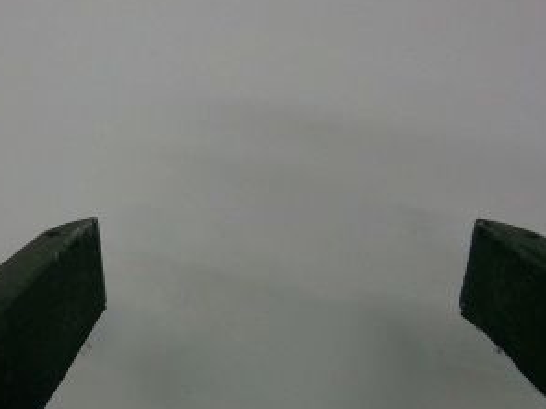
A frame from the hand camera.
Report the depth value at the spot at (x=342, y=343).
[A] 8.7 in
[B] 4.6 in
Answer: B
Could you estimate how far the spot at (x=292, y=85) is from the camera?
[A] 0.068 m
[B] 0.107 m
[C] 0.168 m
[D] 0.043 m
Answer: C
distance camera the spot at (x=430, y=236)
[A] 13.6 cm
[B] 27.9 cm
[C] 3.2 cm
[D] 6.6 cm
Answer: A
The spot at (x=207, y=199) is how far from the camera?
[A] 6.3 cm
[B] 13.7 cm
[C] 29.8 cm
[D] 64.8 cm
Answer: B
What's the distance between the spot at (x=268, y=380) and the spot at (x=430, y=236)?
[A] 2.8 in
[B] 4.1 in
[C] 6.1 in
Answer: A
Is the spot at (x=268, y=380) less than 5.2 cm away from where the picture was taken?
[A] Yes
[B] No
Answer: B
